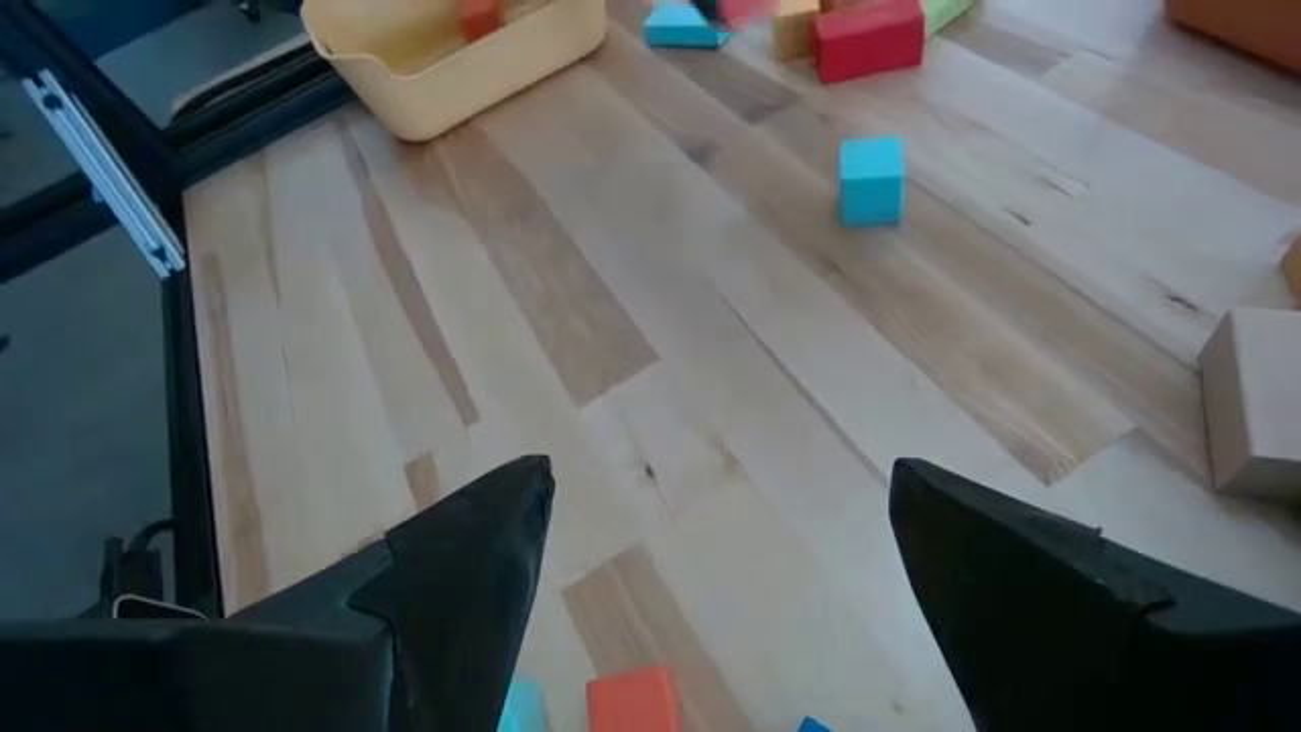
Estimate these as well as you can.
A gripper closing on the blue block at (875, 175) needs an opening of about 0.031 m.
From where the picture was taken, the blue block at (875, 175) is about 0.318 m away.
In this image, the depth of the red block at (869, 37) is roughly 0.392 m.
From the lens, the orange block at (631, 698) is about 0.221 m away.
